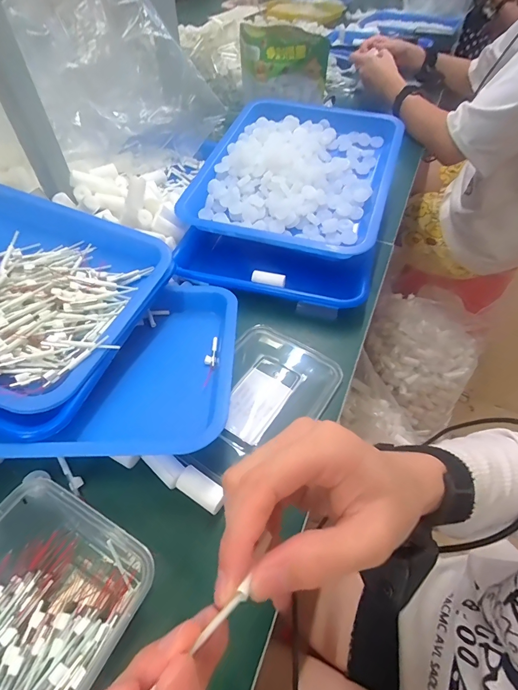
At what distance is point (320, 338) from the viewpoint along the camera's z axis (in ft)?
1.347

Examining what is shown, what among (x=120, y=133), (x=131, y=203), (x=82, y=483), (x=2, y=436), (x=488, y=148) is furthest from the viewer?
(x=488, y=148)

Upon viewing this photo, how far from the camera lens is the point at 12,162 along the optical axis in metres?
0.565

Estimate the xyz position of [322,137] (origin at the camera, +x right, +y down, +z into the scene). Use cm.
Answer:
(9.7, -32.1, 55.3)

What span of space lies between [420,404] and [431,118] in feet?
2.219

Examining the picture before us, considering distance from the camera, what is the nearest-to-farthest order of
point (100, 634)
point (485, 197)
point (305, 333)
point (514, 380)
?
point (100, 634)
point (305, 333)
point (485, 197)
point (514, 380)

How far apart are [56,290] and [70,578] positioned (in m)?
0.244

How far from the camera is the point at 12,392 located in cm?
28.6

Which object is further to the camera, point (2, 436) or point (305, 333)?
point (305, 333)

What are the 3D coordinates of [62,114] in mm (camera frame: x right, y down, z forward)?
(-290, -340, 527)

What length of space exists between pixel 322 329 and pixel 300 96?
504 millimetres

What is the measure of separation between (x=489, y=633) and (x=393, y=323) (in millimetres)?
782

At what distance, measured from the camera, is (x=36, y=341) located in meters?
0.317

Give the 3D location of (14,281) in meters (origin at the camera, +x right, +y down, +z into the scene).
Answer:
(-0.230, -0.060, 0.336)

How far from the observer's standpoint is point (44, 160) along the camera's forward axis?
0.448m

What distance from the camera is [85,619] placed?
0.750ft

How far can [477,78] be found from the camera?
0.845 metres

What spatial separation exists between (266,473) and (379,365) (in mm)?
897

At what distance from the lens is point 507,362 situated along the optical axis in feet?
4.768

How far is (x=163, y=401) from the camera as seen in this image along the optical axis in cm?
33.9

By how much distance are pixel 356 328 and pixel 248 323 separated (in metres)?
0.125

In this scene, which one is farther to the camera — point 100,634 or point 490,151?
point 490,151

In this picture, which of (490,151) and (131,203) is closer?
(131,203)
